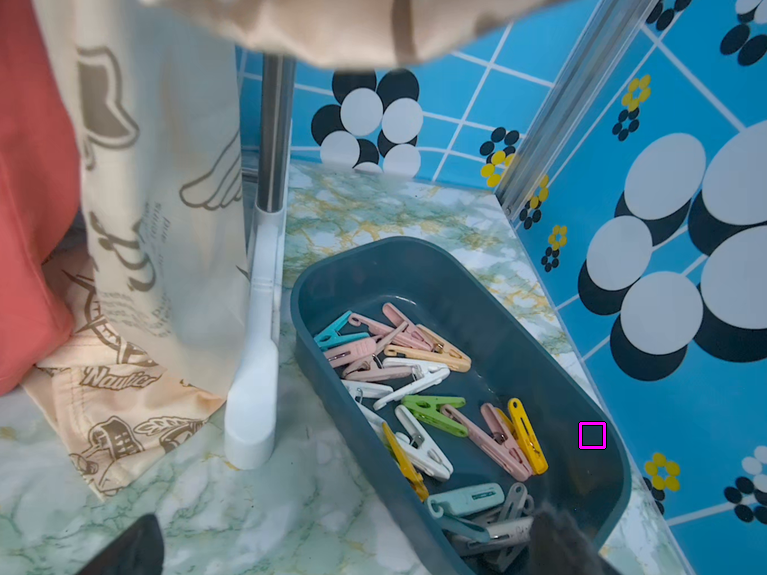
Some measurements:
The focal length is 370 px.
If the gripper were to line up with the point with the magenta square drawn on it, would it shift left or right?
Right.
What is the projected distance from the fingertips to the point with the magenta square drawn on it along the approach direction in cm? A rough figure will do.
15 centimeters.
